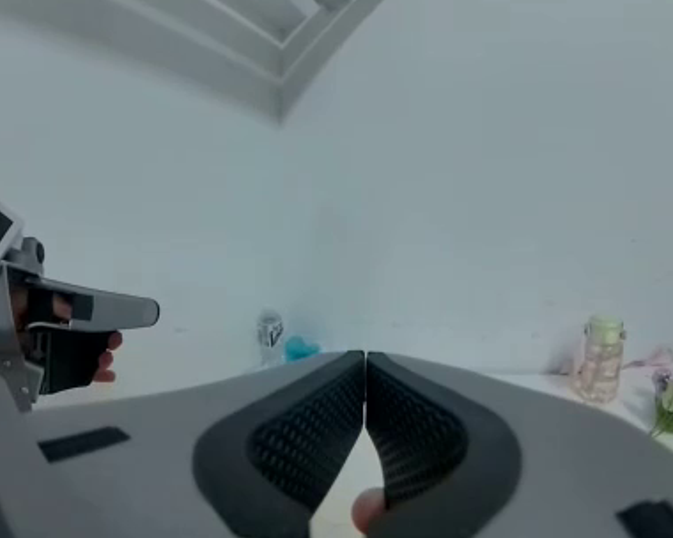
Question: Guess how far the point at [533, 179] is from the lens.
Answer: approx. 490 mm

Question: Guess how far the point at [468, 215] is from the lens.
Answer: approx. 585 mm

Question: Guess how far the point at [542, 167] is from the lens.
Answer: approx. 473 mm

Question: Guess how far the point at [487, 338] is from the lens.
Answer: approx. 603 mm

